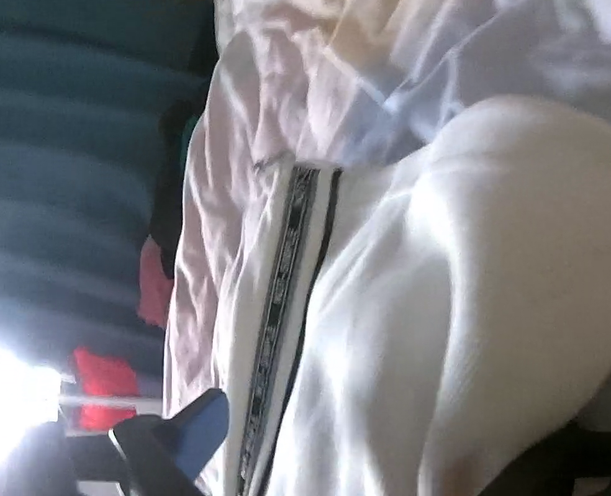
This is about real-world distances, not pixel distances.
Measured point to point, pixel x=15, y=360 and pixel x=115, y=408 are 0.62 m apart.
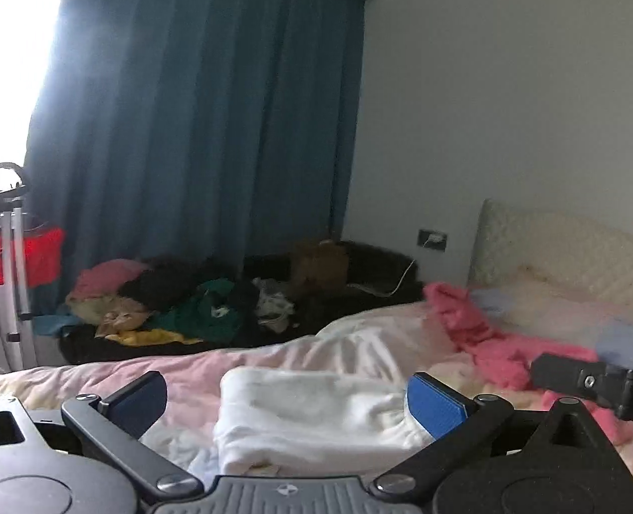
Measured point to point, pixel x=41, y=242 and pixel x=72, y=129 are 0.62 m apart.
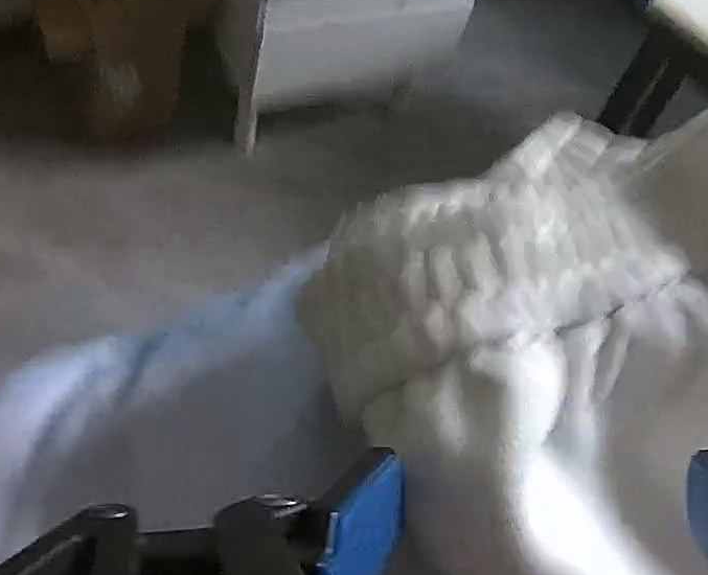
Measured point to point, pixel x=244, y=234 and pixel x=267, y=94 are 0.21 m apart.
